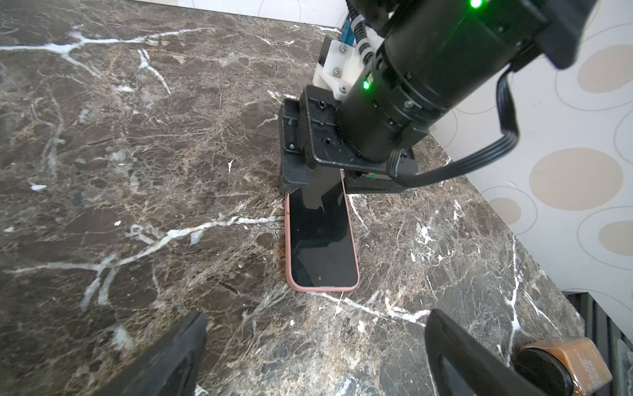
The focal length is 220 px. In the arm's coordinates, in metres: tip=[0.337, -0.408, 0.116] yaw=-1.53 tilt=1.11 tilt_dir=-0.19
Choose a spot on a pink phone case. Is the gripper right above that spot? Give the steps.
Pink phone case: pixel (287, 244)
Where the gripper would land: (256, 342)
Error right in the image ≈ 0.019 m
Error up in the image ≈ 0.074 m
Image right, in the arm's axes = (cos(yaw), sin(yaw)) = (cos(-1.53), sin(-1.53)) = (0.041, -0.999)
Image up, in the arm's axes = (-sin(yaw), cos(yaw)) = (0.999, 0.041)
Move = error right × image right + error up × image up = 0.019 × (0.041, -0.999) + 0.074 × (0.999, 0.041) = (0.075, -0.016) m
Target = tip + move = (0.337, -0.408) + (0.075, -0.016) = (0.412, -0.424) m
Distance to move = √(0.075² + (-0.016)²) = 0.077 m
Lined up (within 0.02 m)? 0.077 ≥ 0.02, so no
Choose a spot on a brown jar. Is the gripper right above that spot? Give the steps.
Brown jar: pixel (564, 363)
Where the gripper would land: (256, 342)
Error right in the image ≈ 0.319 m
Error up in the image ≈ -0.018 m
Image right, in the arm's axes = (cos(yaw), sin(yaw)) = (cos(-1.53), sin(-1.53)) = (0.041, -0.999)
Image up, in the arm's axes = (-sin(yaw), cos(yaw)) = (0.999, 0.041)
Move = error right × image right + error up × image up = 0.319 × (0.041, -0.999) + (-0.018) × (0.999, 0.041) = (-0.005, -0.319) m
Target = tip + move = (0.337, -0.408) + (-0.005, -0.319) = (0.332, -0.727) m
Distance to move = √((-0.005)² + (-0.319)²) = 0.319 m
Lined up (within 0.02 m)? 0.319 ≥ 0.02, so no
